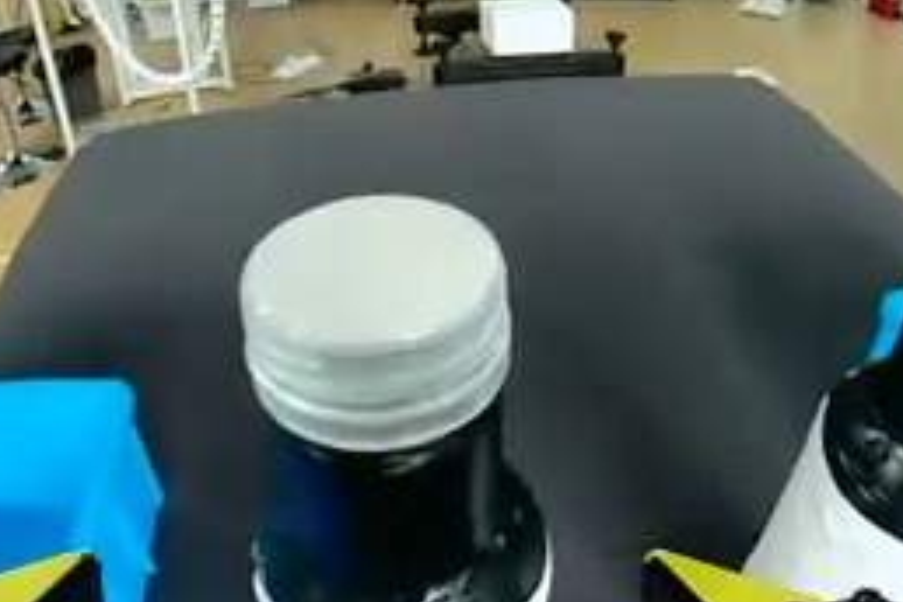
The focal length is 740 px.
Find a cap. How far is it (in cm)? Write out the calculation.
Pixel: (379, 330)
Opposite edges: (246, 323), (509, 323)
Size in pixels = 509 - 246 = 263 px
Physical size ≈ 3.6 cm
Depth = focal length * physical size / size in pixels = 740 * 3.6 / 263 = 10.1 cm
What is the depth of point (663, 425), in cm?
33.8
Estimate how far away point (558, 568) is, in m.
0.28
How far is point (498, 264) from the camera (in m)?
0.10
